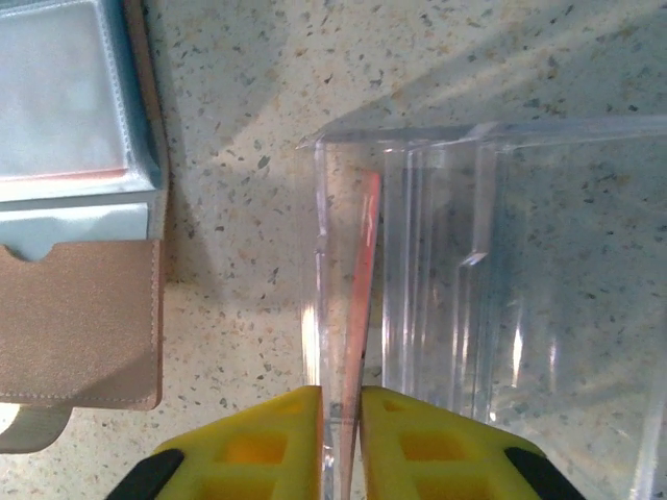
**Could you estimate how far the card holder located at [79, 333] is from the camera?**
~5.6 inches

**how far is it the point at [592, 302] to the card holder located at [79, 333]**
~6.8 inches

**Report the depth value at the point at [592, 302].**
~5.1 inches

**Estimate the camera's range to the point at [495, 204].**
~5.0 inches

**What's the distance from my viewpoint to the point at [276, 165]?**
~5.5 inches

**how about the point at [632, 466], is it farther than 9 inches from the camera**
Nope

